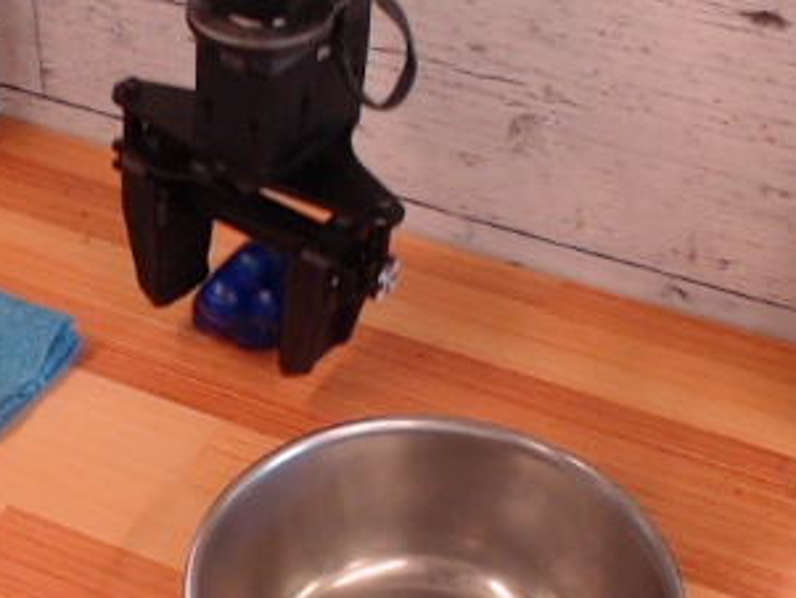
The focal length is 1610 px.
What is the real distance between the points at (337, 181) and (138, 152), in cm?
6.8
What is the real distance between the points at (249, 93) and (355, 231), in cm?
4.9
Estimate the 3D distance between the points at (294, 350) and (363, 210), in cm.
5.5
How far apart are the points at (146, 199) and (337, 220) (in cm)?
6.3
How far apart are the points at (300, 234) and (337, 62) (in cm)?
4.9
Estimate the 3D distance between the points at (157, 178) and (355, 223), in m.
0.065
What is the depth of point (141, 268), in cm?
50.9
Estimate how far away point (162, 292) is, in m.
0.516
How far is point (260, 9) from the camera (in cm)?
42.2
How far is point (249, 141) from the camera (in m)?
0.449
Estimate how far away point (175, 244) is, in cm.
50.8
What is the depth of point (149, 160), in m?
0.484
